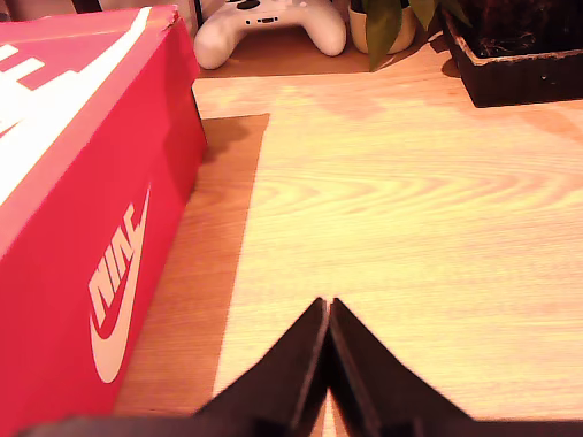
(1) nearer the camera? the spot at (223, 113) or the spot at (14, 119)
[a] the spot at (14, 119)
[b] the spot at (223, 113)
Solution: a
(2) Taking depth into account, what's the distance between the spot at (238, 87) and the spot at (83, 355)?
[a] 486 millimetres
[b] 335 millimetres
Solution: b
(3) i need the depth for the spot at (419, 50)
[a] 351 millimetres
[b] 240 millimetres
[c] 514 millimetres
[d] 164 millimetres
Solution: c
(4) How much deeper does the spot at (386, 82) sit in the image than the spot at (224, 327)?
[a] 188 millimetres
[b] 1352 millimetres
[c] 700 millimetres
[d] 363 millimetres
Solution: a
